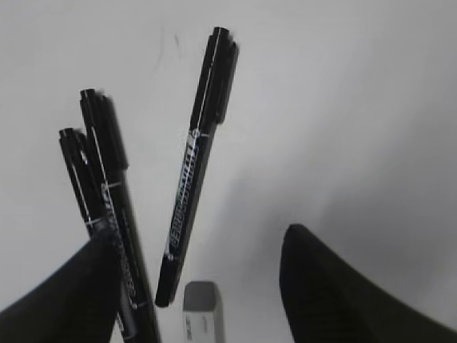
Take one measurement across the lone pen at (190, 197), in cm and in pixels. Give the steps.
Physical size ≈ 13.7 cm
Endpoints: (166, 306), (227, 30)
Size in pixels = sqrt((227 - 166)^2 + (306 - 30)^2) = 283 px
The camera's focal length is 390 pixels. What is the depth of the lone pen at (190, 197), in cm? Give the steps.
Depth = focal length * physical size / size in pixels = 390 * 13.7 / 283 = 18.9 cm
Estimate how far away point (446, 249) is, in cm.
17.0
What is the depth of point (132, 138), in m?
0.20
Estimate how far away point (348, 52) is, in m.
0.17
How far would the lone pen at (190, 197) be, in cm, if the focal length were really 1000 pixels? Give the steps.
Depth = focal length * physical size / size in pixels = 1000 * 13.7 / 283 = 48.4 cm
